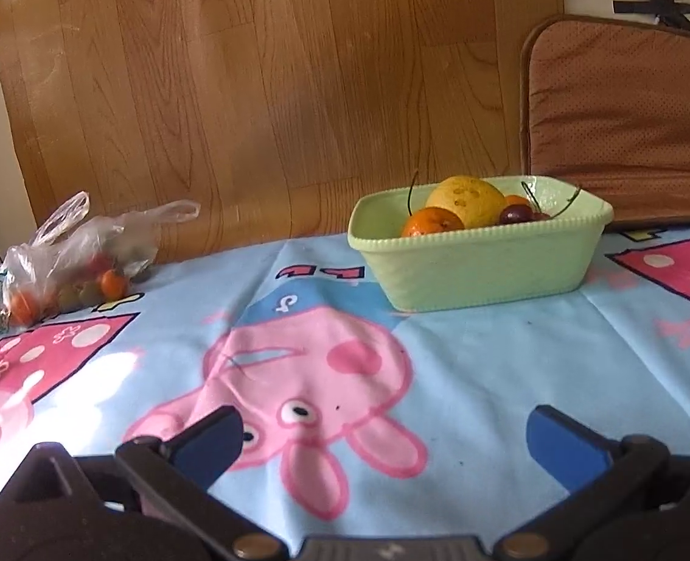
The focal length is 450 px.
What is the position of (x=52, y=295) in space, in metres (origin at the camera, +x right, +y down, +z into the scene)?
(-0.320, 0.012, 0.420)

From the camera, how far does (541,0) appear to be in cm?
41.2

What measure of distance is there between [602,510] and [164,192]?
59.4 centimetres

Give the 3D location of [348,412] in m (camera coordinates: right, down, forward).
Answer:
(0.001, 0.061, 0.207)

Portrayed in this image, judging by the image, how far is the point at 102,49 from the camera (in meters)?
0.475

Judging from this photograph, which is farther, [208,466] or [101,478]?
[208,466]

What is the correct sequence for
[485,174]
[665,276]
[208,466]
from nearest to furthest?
[208,466] < [665,276] < [485,174]

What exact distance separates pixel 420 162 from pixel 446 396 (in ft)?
1.227

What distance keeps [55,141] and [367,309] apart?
21.17 inches

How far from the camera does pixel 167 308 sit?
37.5 centimetres

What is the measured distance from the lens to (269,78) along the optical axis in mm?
482

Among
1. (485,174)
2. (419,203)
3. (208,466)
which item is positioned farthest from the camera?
(485,174)

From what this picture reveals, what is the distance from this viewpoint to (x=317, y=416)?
0.209 metres

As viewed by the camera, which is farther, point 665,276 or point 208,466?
point 665,276

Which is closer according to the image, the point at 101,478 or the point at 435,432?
the point at 101,478

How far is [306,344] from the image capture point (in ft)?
0.900

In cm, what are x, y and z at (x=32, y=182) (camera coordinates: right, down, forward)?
(-47.9, -15.4, 56.0)

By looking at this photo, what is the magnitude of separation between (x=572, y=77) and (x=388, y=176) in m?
0.253

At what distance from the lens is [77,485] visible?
70 mm

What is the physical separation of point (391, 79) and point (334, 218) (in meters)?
0.176

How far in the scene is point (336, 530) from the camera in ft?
0.474

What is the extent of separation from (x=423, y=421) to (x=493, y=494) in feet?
0.170

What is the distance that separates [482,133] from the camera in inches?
19.67
